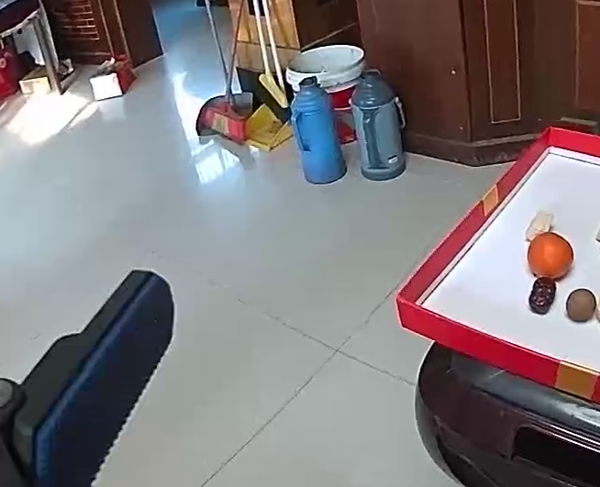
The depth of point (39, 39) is 3.19 m.
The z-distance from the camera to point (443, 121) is 1.83 m.
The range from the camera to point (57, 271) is 1.85 m.
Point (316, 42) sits 2.22 m from the camera.
